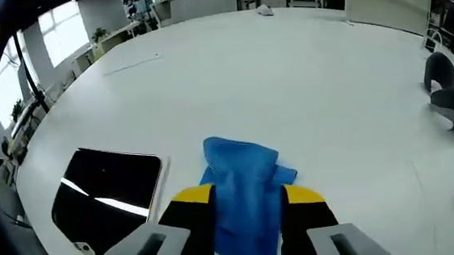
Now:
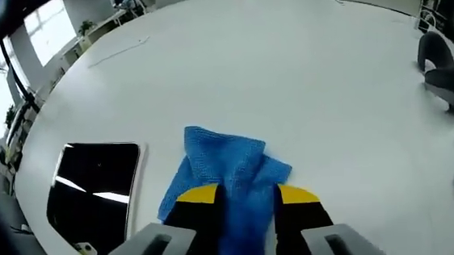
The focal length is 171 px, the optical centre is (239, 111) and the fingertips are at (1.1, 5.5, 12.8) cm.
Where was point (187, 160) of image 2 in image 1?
[209, 171]
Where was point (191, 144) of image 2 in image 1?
[211, 154]
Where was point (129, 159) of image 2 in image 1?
[150, 171]
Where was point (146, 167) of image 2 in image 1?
[167, 179]
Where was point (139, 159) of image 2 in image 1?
[161, 172]
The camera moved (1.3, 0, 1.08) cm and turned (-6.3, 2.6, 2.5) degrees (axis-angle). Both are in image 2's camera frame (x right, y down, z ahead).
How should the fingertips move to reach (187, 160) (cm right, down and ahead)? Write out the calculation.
Match in image 1: (209, 171)
Lens distortion: too large to triangulate
Estimated depth: about 13.6 cm
Right of the camera: about -4.5 cm
Down from the camera: about 4.3 cm
Offset = (right, down, depth) - fingertips = (-4.5, 4.3, 13.6) - (1.1, 5.5, 12.8) = (-5.6, -1.2, 0.8) cm
If I closed now, would that point be between the fingertips? no
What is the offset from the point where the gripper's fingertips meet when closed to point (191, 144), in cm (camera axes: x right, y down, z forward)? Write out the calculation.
Match in image 1: (211, 154)
Lens distortion: too large to triangulate
Estimated depth: about 13.5 cm
Right of the camera: about -4.0 cm
Down from the camera: about 2.8 cm
Offset = (right, down, depth) - fingertips = (-4.0, 2.8, 13.5) - (1.1, 5.5, 12.8) = (-5.1, -2.7, 0.7) cm
If I closed now, would that point be between the fingertips? no
